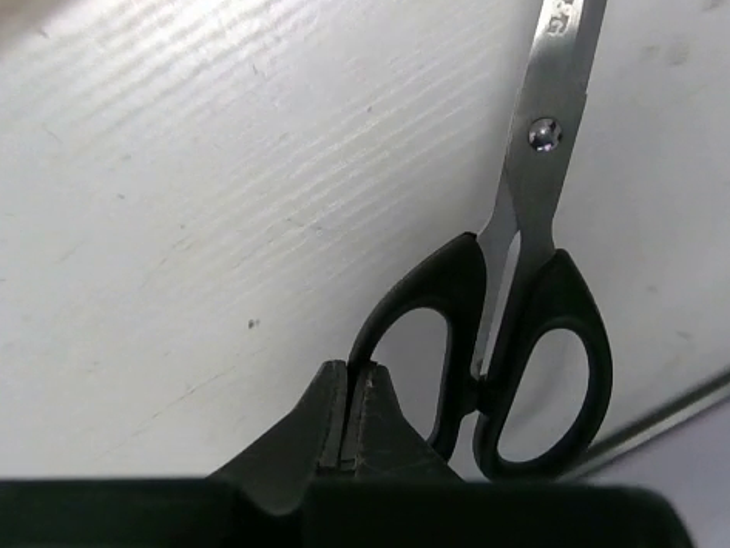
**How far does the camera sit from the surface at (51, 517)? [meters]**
Approximately 0.033 meters.

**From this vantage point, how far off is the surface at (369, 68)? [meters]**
0.164 meters.

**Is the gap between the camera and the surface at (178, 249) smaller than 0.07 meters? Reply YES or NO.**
NO.

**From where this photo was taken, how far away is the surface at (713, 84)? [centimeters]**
I'd say 16.6 centimeters.

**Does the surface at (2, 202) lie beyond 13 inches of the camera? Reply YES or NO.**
NO.

